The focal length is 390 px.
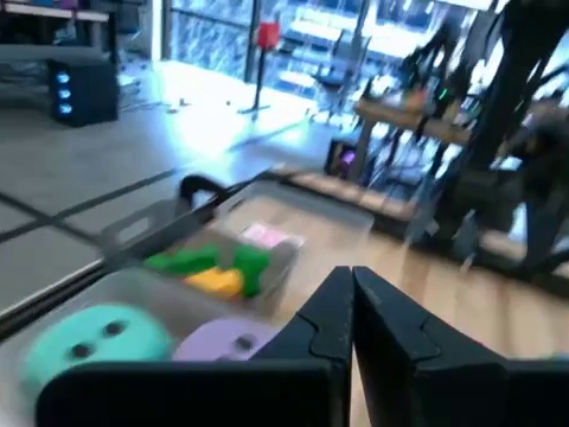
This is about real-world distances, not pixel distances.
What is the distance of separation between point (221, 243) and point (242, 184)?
25.6cm

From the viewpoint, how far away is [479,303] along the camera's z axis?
21.88 inches

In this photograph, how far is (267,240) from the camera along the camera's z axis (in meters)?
0.582

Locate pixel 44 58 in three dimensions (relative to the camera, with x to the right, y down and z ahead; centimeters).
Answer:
(-191.2, -123.9, 324.9)

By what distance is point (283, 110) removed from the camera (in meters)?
5.123

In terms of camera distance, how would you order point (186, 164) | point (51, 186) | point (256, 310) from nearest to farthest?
1. point (256, 310)
2. point (51, 186)
3. point (186, 164)

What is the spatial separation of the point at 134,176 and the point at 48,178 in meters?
0.506

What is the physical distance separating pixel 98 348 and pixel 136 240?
8.33 inches

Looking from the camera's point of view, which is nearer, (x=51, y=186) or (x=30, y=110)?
(x=51, y=186)

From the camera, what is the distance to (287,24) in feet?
15.530

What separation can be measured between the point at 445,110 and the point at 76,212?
2.091 meters

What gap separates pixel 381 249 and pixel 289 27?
4.700m

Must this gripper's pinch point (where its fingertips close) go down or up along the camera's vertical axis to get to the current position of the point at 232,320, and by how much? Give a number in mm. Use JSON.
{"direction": "down", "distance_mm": 73}

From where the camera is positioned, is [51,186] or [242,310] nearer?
[242,310]

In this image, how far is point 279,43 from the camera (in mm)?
4797

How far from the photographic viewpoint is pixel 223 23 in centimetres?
512.6

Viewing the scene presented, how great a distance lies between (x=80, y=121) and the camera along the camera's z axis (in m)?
3.512

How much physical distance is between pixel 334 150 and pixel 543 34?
2236 mm

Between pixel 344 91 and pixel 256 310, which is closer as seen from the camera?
pixel 256 310

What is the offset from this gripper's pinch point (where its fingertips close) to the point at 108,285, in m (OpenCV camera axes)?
(-0.185, 0.048, 0.268)

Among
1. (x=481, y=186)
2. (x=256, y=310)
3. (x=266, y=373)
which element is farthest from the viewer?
(x=481, y=186)

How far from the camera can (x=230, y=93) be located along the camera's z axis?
17.492 ft

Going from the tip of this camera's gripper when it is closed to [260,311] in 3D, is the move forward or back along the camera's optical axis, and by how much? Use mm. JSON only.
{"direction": "forward", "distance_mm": 295}

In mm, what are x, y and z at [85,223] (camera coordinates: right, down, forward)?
(-1074, 56, 2188)

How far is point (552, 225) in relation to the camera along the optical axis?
0.870ft

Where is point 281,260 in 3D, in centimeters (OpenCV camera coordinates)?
(-0.2, 5.6, 46.4)

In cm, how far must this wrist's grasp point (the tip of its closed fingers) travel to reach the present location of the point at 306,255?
49.9
